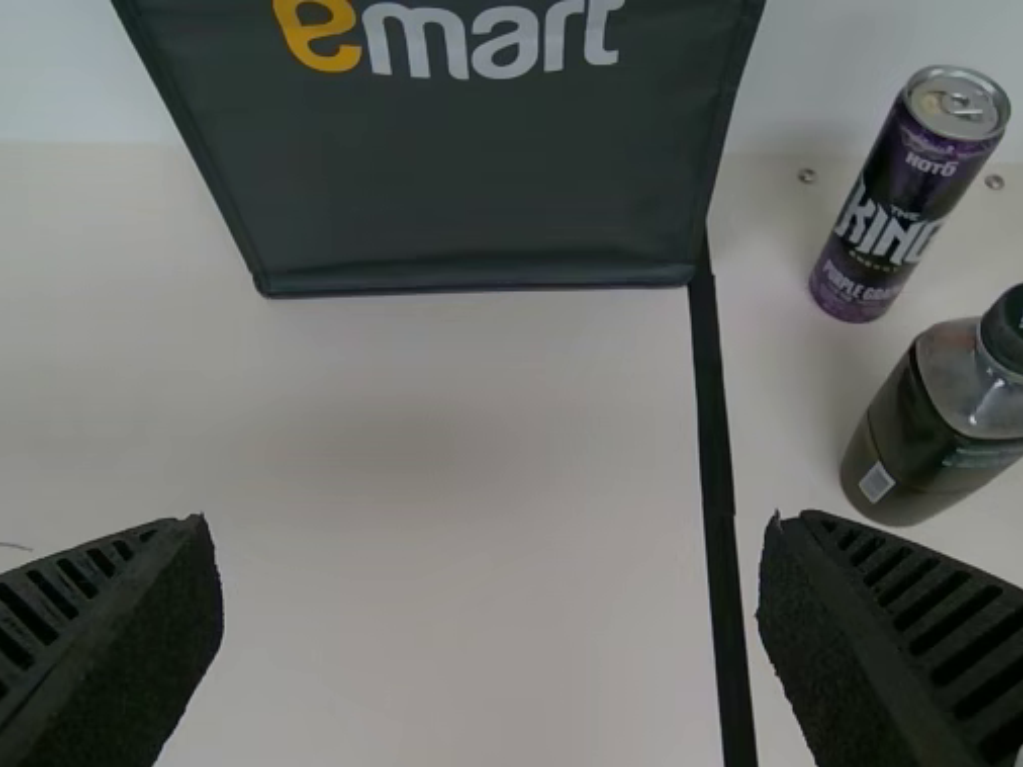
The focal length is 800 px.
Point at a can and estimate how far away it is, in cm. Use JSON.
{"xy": [947, 120], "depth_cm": 39.9}
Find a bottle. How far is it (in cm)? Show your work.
Position in the image: (975, 395)
Opposite edges: (918, 336), (1010, 461)
Apparent span = √((1010 - 918)² + (461 - 336)²) = 155 px
True span ≈ 7.4 cm
Distance from the camera = focal length × true span / apparent span = 800 × 7.4 / 155 = 38.2 cm
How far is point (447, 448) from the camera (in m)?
0.483
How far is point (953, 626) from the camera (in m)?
0.086
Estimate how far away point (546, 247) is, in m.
0.500
